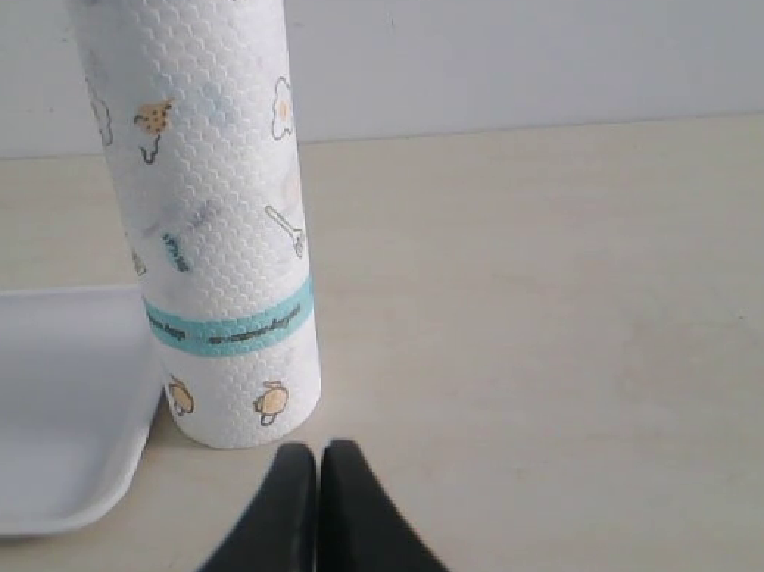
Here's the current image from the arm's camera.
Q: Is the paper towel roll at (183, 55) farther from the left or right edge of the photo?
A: right
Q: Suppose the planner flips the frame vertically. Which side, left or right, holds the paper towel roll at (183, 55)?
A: left
